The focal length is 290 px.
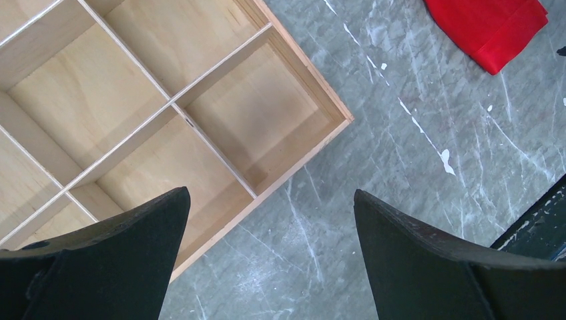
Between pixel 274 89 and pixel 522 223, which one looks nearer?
pixel 274 89

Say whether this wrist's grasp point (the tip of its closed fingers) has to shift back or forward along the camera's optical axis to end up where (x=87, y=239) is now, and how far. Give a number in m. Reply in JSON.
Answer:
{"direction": "back", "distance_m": 0.069}

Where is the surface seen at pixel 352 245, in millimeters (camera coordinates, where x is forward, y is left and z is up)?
(322, -78, -94)

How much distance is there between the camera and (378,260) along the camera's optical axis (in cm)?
11.1

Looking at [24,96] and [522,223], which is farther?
[522,223]

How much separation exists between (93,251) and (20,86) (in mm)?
279

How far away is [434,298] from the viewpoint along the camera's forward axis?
7.1cm

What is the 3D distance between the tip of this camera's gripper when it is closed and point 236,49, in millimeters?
148

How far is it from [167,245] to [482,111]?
1.213ft

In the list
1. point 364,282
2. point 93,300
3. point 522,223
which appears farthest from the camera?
point 522,223

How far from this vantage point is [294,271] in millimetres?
314

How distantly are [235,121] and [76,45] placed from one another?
0.527 ft

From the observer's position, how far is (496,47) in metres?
0.31

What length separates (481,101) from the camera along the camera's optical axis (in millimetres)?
335

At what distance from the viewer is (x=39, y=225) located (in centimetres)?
25.8

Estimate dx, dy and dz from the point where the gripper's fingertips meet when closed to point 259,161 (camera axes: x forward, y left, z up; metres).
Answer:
(0.147, 0.017, 0.018)

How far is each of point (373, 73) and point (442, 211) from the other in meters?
0.18

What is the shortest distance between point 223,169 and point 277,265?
0.12 meters

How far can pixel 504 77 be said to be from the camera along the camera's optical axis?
1.110ft

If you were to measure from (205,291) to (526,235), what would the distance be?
0.39 meters

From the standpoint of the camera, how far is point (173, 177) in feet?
0.94

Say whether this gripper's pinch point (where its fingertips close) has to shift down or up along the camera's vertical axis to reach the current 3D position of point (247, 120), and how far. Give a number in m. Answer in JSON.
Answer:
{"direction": "up", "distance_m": 0.059}

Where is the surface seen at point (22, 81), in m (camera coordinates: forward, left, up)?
(0.259, 0.236, 0.073)

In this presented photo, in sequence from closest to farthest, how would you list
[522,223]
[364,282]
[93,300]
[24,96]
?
[93,300], [24,96], [364,282], [522,223]

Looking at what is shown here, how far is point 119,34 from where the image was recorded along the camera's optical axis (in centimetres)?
26.8

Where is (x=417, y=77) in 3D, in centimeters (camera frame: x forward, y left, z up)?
(32.1, -15.2, 9.5)

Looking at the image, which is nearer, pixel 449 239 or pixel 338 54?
pixel 449 239
